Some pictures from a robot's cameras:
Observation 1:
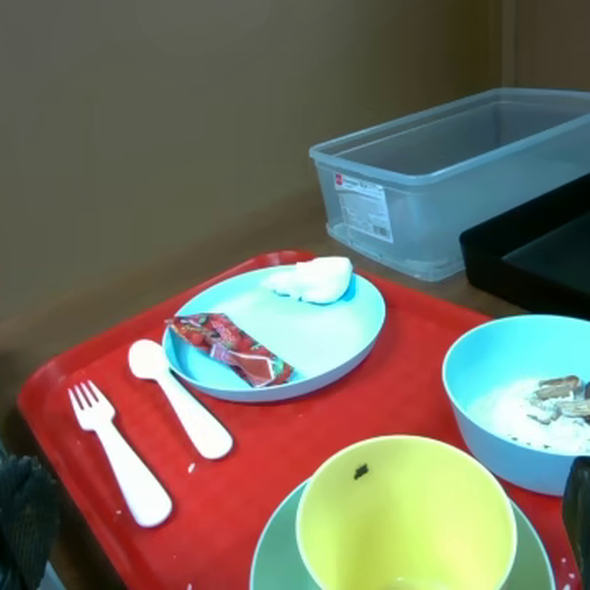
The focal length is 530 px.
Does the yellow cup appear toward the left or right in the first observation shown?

right

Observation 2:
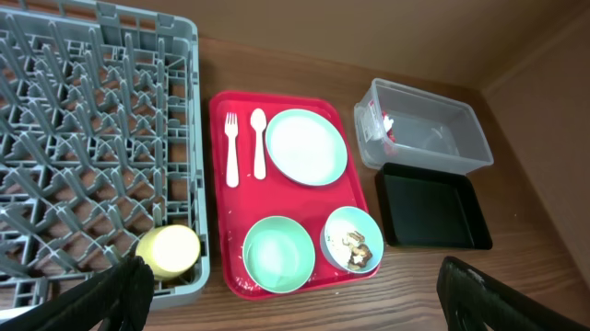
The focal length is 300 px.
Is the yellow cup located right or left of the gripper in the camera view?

left

